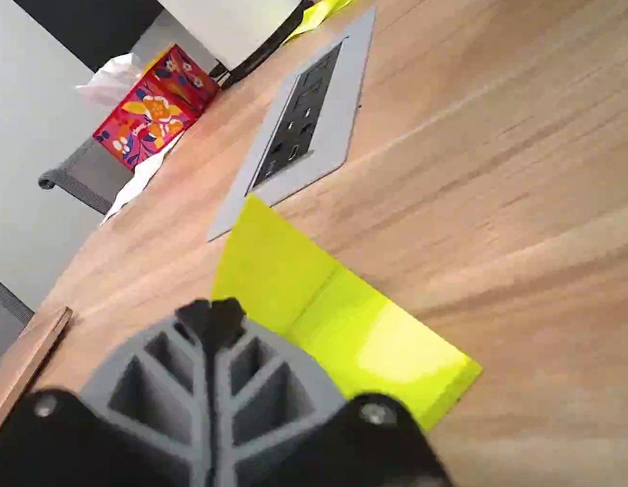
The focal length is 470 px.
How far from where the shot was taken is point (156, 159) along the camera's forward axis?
77.3 centimetres

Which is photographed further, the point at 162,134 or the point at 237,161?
the point at 162,134

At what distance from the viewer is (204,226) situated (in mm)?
345

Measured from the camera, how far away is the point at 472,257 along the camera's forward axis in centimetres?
14.6

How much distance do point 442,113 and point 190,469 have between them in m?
0.188

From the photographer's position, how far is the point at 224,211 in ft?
1.103

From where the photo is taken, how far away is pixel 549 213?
13.6 cm

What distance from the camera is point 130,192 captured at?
0.758 metres

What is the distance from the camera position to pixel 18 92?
2.152 metres

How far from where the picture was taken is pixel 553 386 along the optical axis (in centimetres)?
10.5

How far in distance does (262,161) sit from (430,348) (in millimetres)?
246

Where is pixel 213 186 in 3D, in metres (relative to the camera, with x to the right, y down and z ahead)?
(-0.084, -0.049, 0.399)

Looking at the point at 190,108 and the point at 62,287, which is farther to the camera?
the point at 190,108

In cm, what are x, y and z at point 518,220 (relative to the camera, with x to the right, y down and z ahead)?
(6.0, -0.6, 14.2)

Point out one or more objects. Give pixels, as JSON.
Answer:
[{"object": "lifted sticky note", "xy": [273, 269]}]

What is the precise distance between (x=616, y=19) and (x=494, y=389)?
0.468 ft

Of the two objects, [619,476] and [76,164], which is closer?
[619,476]

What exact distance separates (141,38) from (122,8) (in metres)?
0.146
